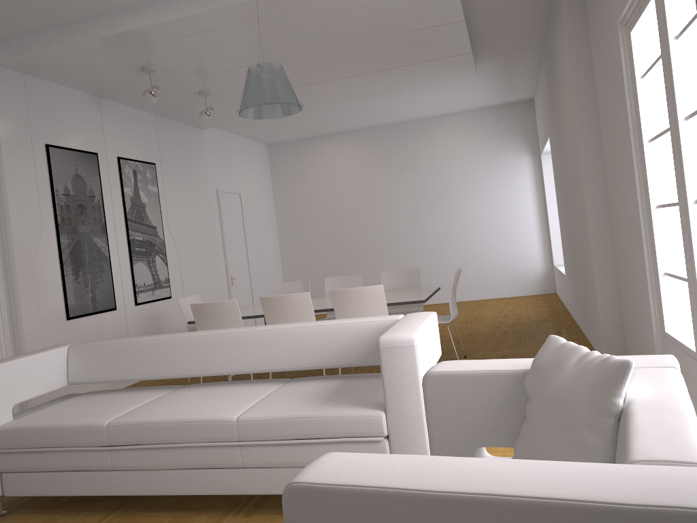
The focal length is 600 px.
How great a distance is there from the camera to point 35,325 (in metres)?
5.65

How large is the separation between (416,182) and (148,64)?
6.34 m

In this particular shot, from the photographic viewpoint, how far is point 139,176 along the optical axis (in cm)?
749

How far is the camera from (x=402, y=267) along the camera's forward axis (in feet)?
37.9

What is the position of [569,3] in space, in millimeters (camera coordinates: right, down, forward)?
(1921, -2130, 5247)

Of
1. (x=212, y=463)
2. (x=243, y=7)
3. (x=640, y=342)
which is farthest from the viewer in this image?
(x=243, y=7)

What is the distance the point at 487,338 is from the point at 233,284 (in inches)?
180

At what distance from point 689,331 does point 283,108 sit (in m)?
2.92

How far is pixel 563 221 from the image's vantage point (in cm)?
773

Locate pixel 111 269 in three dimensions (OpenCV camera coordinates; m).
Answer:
(-2.67, 0.23, 6.81)

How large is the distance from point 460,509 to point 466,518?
0.7 inches

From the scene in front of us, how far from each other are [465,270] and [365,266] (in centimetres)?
192

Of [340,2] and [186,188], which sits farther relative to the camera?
[186,188]

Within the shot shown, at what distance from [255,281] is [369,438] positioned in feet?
27.3

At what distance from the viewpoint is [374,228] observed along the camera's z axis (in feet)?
38.3

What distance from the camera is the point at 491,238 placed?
36.4ft

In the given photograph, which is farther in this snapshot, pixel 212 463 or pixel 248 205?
pixel 248 205

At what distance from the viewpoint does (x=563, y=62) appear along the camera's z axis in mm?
5701

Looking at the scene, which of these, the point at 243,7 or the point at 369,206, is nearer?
the point at 243,7

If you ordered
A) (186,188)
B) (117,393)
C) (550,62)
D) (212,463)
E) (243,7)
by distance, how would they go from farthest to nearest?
1. (186,188)
2. (550,62)
3. (243,7)
4. (117,393)
5. (212,463)

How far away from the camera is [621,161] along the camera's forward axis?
14.5 ft

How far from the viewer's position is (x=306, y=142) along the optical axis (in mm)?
11968

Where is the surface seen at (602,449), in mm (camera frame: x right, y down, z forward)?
(608, 479, 1444)
